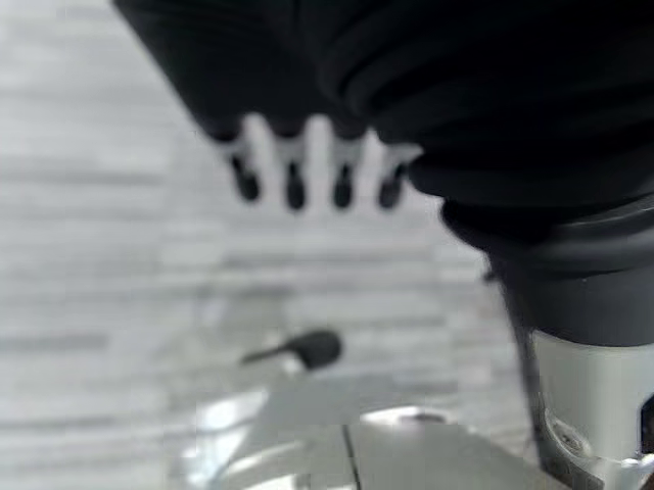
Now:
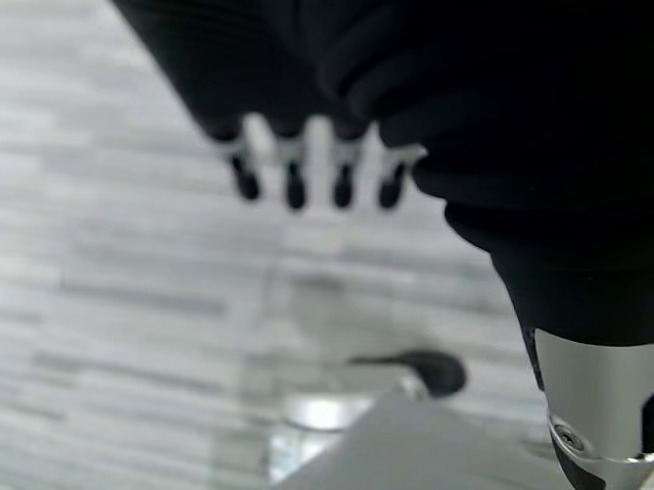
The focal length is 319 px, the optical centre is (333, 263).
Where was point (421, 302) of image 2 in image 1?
[303, 294]
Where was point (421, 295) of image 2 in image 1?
[303, 288]
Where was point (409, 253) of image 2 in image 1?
[287, 253]
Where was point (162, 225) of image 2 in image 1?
[14, 261]
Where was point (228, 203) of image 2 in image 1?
[91, 228]
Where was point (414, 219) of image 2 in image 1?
[287, 222]
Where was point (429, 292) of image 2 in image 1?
[309, 284]
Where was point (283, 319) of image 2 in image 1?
[173, 335]
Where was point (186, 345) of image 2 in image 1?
[66, 384]
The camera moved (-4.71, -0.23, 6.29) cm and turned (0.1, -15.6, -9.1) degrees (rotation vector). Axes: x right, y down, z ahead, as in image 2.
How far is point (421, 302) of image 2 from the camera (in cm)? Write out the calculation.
In image 1: (303, 294)
Lens distortion: small
With the camera's turn undone = (303, 294) rotated by (-0.1, 15.6, 9.1) degrees = (386, 297)
Disparity in x = 386 - 421 = -35 px
Pixels from centre = 386 - 333 = 53 px
Depth = (focal length * move right - pixels from centre * move ahead) / disparity = (319 * (-4.71) - 53 * 6.29) / (-35) = (-1502.49 - 333.37) / (-35) = -1835.86 / (-35) = 52.5 cm
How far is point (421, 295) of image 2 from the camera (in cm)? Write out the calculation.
In image 1: (303, 288)
Lens distortion: small
With the camera's turn undone = (303, 288) rotated by (-0.1, 15.6, 9.1) degrees = (386, 291)
Disparity in x = 386 - 421 = -35 px
Pixels from centre = 386 - 333 = 53 px
Depth = (focal length * move right - pixels from centre * move ahead) / disparity = (319 * (-4.71) - 53 * 6.29) / (-35) = (-1502.49 - 333.37) / (-35) = -1835.86 / (-35) = 52.5 cm
